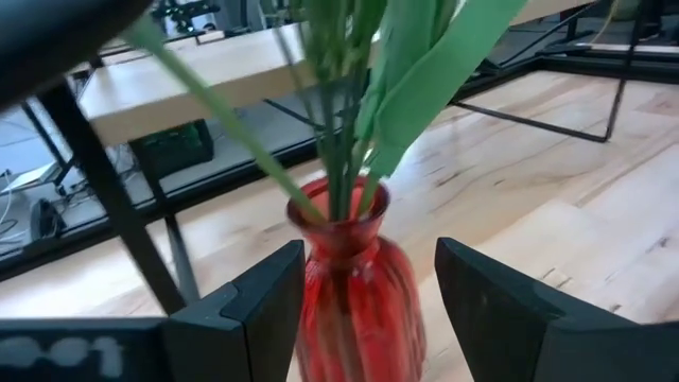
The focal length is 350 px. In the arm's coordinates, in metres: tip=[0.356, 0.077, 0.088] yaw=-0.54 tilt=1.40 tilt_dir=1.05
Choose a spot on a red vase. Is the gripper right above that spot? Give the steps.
Red vase: pixel (355, 287)
Spot straight below the gripper: (378, 333)
Error right in the picture: about -0.007 m
Error up in the picture: about 0.008 m
Picture right, in the arm's axes = (cos(yaw), sin(yaw)) = (cos(-0.54), sin(-0.54)) = (0.858, -0.514)
Picture up, in the arm's axes = (-sin(yaw), cos(yaw)) = (0.514, 0.858)
Move = error right * picture right + error up * picture up = -0.007 * (0.858, -0.514) + 0.008 * (0.514, 0.858) = (-0.002, 0.010) m
Target = tip + move = (0.356, 0.077) + (-0.002, 0.010) = (0.354, 0.087) m
Distance to move = sqrt((-0.002)^2 + 0.010^2) = 0.010 m
Lined up (within 0.02 m)? 0.010 < 0.02, so yes
